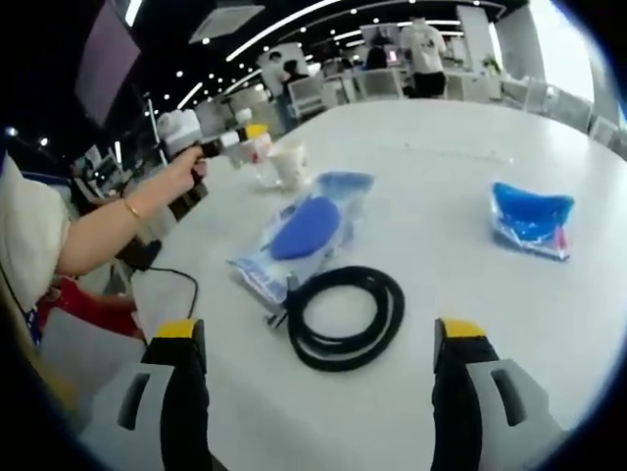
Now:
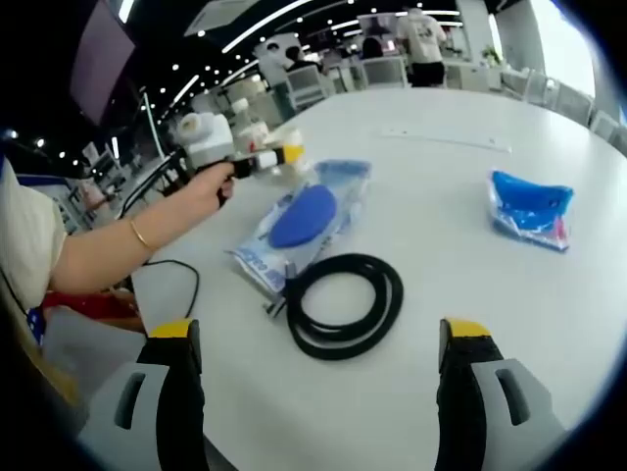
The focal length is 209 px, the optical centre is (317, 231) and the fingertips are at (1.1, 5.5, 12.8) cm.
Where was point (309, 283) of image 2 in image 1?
[311, 295]
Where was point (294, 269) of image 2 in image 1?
[296, 281]
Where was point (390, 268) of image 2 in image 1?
[392, 280]
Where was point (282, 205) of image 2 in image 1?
[285, 216]
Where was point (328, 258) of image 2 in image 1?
[330, 271]
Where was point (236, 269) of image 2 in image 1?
[238, 279]
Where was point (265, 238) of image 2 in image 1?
[267, 250]
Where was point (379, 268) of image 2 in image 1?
[381, 281]
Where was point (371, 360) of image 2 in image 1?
[372, 372]
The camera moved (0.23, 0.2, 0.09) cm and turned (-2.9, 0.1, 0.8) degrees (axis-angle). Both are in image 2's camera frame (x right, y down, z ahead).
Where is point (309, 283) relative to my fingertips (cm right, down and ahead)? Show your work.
In image 1: (311, 295)
Lens distortion: small
Without the rotation = (311, 295) rotated by (2.9, -0.1, -0.8) degrees = (312, 284)
Disparity in x = 312 - 309 = 3 px, too small to triangulate
Estimated depth ~ 20.7 cm
Right of the camera = (x - centre x) * depth / focal length = (309 - 317) * 20.7 / 209 = -0.8 cm
Down from the camera = (y - centre y) * depth / focal length = (283 - 231) * 20.7 / 209 = 5.2 cm
From the fingertips = (right, down, depth) - fingertips = (-0.8, 5.2, 20.7) - (1.1, 5.5, 12.8) = (-1.9, -0.3, 7.9) cm
Between the fingers? no
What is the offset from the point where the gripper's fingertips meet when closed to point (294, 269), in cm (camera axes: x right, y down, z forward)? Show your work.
In image 1: (296, 281)
Lens distortion: small
Without the rotation = (296, 281) rotated by (2.9, -0.1, -0.8) degrees = (296, 270)
Disparity in x = 296 - 294 = 2 px, too small to triangulate
Estimated depth ~ 21.4 cm
Right of the camera ~ -2.5 cm
Down from the camera ~ 4.0 cm
From the fingertips = (right, down, depth) - fingertips = (-2.5, 4.0, 21.4) - (1.1, 5.5, 12.8) = (-3.6, -1.5, 8.6) cm
Between the fingers? no
